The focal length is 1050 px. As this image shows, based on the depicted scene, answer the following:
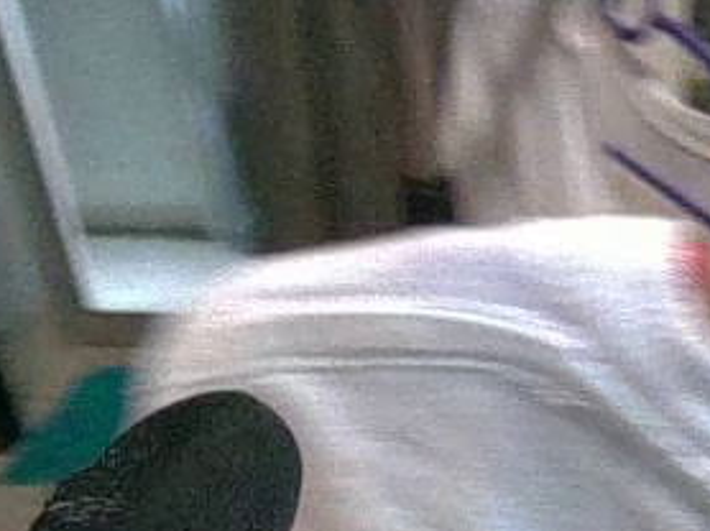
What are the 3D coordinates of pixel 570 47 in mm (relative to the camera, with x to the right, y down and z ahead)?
(108, -109, 522)

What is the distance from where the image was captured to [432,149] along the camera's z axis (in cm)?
53.2

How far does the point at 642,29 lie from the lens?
19.07 inches

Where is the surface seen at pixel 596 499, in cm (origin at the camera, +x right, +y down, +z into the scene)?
(3.5, 3.5, 14.8)

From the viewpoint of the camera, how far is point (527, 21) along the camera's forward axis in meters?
0.55

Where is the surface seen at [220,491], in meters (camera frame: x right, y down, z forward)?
(-0.011, 0.019, 0.087)

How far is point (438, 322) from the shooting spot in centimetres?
15.4

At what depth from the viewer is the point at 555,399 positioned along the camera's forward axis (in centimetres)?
14.9

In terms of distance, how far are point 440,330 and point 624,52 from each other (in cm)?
38.2

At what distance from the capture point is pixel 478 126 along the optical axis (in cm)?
57.8

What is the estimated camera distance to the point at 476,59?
58.1 centimetres

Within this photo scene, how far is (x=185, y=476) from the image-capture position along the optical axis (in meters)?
0.08

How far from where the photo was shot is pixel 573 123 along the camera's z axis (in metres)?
0.53
